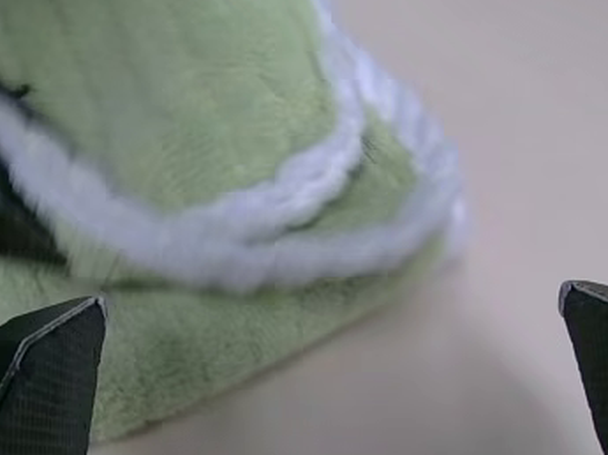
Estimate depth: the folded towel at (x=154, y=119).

0.162 m

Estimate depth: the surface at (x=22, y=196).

0.121 m

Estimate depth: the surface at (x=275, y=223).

0.148 m

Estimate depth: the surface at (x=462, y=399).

0.148 m

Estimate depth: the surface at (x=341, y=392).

0.144 m

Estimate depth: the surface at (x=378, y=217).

0.159 m

